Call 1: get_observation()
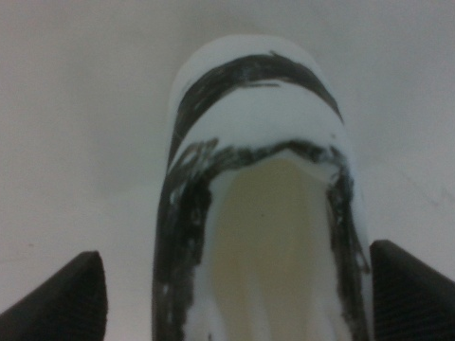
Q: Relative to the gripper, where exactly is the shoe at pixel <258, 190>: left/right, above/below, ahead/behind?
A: About 2 mm right, 35 mm up and 20 mm back.
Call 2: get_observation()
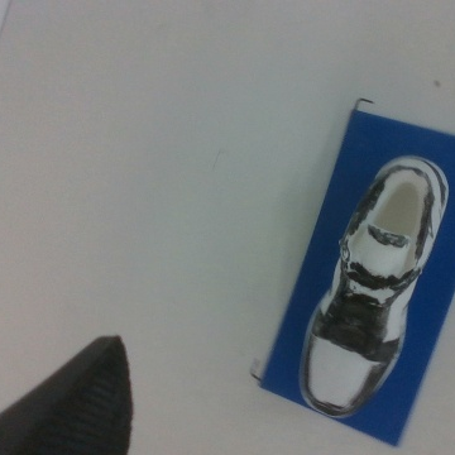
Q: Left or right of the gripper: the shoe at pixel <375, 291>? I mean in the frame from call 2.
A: Should be right.
